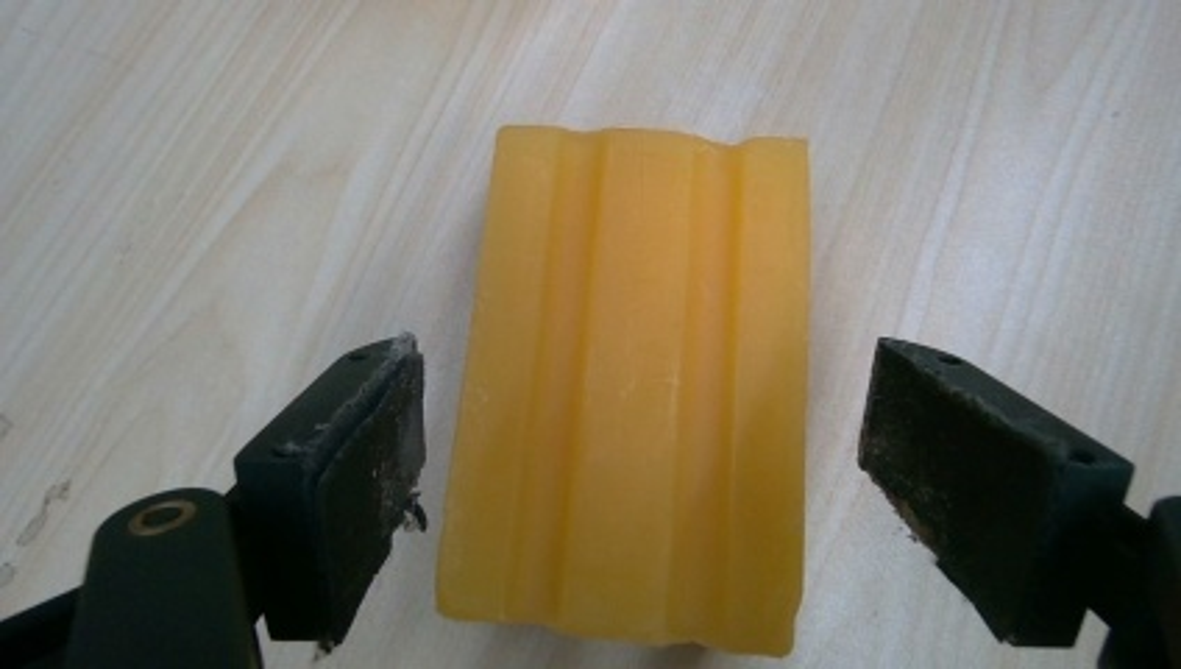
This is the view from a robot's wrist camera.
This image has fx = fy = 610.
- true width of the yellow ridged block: 68 mm
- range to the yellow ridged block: 122 mm
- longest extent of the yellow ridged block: 104 mm
